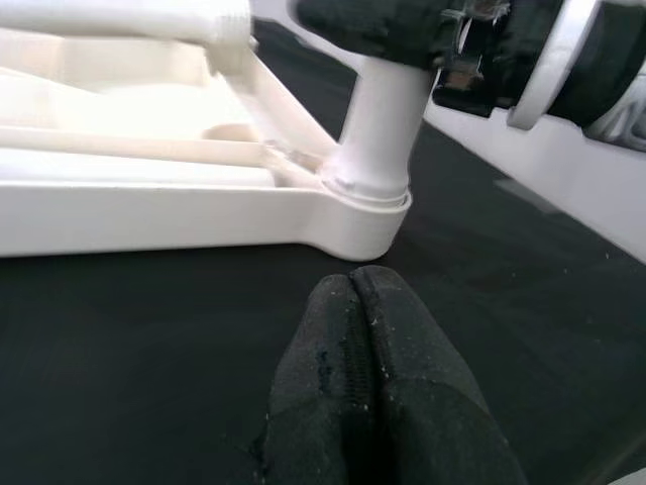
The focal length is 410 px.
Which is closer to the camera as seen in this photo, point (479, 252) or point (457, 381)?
point (457, 381)

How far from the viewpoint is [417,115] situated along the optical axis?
0.210 m

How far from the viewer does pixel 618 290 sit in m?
0.309

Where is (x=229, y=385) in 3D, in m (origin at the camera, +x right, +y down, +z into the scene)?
(-0.039, 0.057, 0.169)

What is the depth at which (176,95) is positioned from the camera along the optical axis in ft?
1.201

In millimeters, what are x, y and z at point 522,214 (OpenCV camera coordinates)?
(178, -26, 381)

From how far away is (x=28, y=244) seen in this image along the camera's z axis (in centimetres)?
19.0

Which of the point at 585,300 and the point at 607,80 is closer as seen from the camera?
the point at 607,80

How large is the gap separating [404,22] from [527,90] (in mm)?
59

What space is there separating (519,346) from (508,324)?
15mm

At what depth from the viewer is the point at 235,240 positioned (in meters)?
0.230

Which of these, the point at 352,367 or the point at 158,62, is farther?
the point at 158,62

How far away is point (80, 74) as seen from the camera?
34.4 cm

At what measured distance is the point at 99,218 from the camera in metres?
0.197

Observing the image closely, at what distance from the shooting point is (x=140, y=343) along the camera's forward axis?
0.175 meters

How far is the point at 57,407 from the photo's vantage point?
0.481 feet

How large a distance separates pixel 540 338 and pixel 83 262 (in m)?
0.246

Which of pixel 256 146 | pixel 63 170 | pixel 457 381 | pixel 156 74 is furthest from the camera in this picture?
pixel 156 74

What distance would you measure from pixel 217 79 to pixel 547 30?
0.317m

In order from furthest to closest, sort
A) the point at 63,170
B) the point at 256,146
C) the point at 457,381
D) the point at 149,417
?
the point at 256,146 → the point at 63,170 → the point at 149,417 → the point at 457,381

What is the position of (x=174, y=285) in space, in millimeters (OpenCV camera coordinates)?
(-74, 20, 202)

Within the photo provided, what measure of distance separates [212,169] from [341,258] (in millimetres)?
90

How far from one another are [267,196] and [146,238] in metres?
0.065
